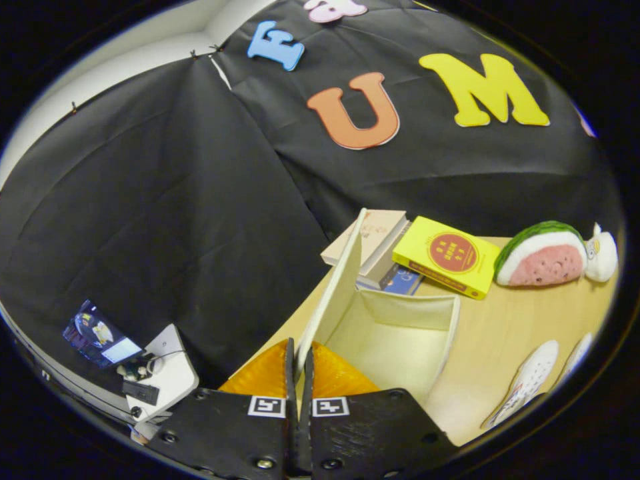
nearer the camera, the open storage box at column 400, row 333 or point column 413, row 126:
the open storage box at column 400, row 333
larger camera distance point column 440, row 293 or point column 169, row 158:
point column 169, row 158
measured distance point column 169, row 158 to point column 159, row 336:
931mm
